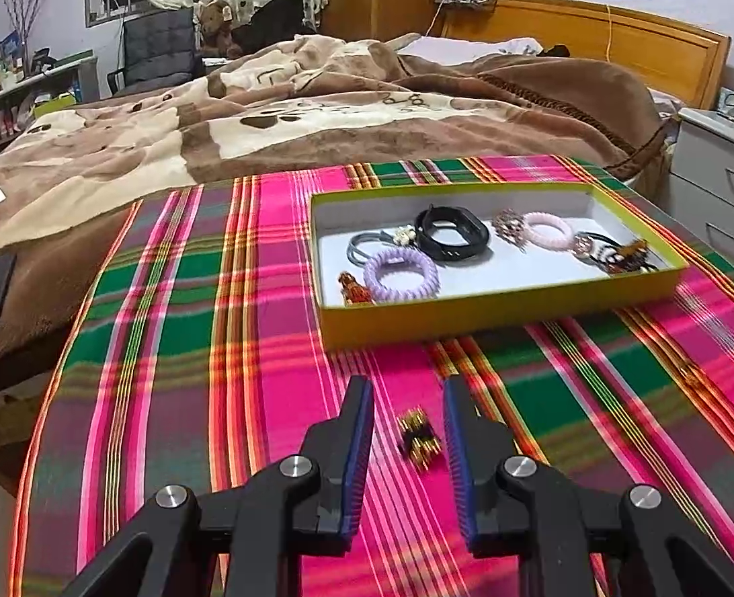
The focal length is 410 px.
Who is nearer to the camera, pixel (693,276) or pixel (331,128)?
pixel (693,276)
Who is nearer to the camera, pixel (668,174) or pixel (513,225)?
pixel (513,225)
Who is nearer to the camera, pixel (125,191) or pixel (554,574)?
pixel (554,574)
what depth is pixel (155,74) at
Use m.
1.864 metres
Calculate the distance from pixel (331,128) to pixel (554,574). Use m.
0.792 metres
